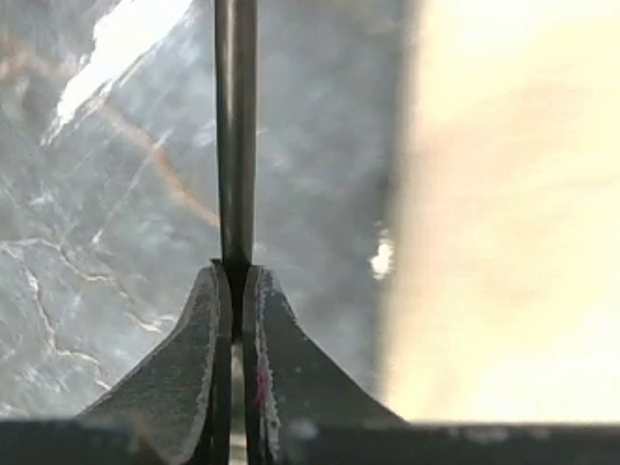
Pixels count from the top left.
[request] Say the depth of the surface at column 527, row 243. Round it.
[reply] 0.22 meters.
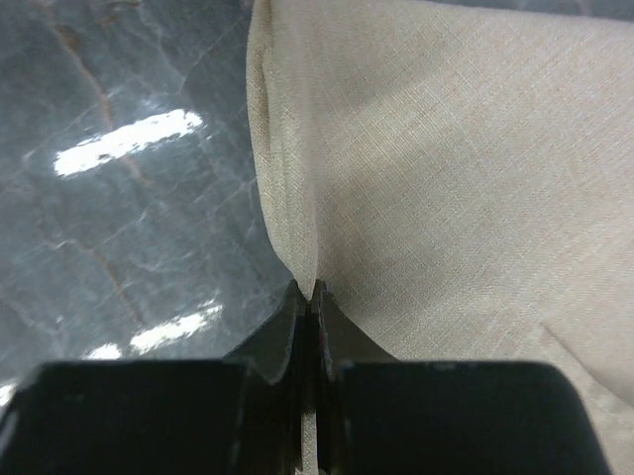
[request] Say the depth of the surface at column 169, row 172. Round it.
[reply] 0.14 meters.
